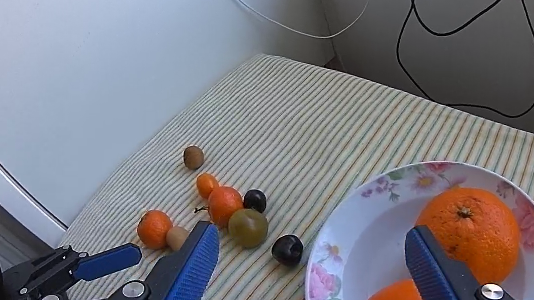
Given the floral white bowl near [356, 257] and the large orange near [471, 223], the farther one from the lens is the floral white bowl.
The dark fruit near [288, 248] has a width of 25 mm.
From the viewpoint of this photo, the dark fruit near [288, 248] is 233 mm away.
